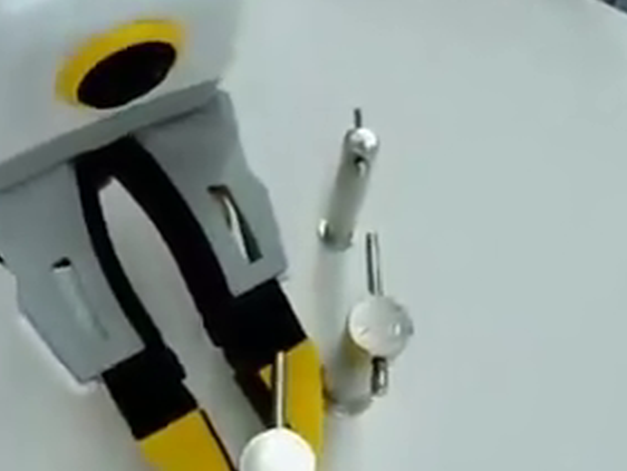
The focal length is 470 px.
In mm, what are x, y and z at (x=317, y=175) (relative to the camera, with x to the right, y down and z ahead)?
(3, -32, 248)

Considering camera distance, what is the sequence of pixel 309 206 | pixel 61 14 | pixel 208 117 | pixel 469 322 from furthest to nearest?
pixel 309 206 > pixel 469 322 > pixel 208 117 > pixel 61 14

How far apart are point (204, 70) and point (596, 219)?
25.9cm

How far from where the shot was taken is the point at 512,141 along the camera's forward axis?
11.33 inches

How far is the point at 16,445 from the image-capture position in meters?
0.151

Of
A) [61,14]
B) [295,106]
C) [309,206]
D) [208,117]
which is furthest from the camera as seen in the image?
[295,106]

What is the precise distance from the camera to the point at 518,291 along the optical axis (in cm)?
22.3

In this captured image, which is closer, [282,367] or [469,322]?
[282,367]

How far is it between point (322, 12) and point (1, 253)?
1.053ft

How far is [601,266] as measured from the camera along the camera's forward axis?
0.241 metres

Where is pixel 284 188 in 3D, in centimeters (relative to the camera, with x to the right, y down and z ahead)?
(-1.4, -2.4, 24.0)

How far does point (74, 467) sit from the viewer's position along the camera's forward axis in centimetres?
15.1

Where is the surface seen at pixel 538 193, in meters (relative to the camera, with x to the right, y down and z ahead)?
(0.137, -0.029, 0.265)

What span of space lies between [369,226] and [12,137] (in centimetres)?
17.6

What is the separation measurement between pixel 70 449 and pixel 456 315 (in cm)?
17.8

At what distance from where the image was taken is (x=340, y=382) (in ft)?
0.521

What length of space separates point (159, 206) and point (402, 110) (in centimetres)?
19.3

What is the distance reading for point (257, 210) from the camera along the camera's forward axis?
5.64 inches

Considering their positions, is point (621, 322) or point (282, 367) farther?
point (621, 322)

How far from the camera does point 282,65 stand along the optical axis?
30.1 cm

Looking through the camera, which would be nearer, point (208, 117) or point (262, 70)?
point (208, 117)

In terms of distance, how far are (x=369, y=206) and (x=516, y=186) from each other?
0.098 m

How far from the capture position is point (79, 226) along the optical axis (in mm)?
115
